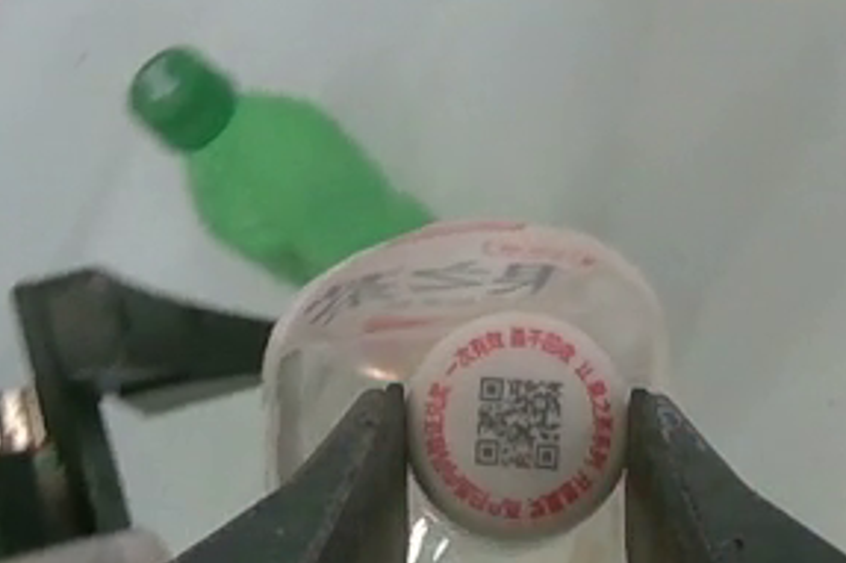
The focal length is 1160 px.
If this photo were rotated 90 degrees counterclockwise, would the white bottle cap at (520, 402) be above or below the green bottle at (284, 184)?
above
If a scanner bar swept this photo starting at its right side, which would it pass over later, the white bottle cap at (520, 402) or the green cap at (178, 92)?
the green cap
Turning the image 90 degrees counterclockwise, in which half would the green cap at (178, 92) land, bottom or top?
bottom
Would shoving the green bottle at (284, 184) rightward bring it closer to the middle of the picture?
yes
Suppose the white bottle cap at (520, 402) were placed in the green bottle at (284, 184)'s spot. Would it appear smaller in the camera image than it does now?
yes
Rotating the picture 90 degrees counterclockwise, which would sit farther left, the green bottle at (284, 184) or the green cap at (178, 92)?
the green cap
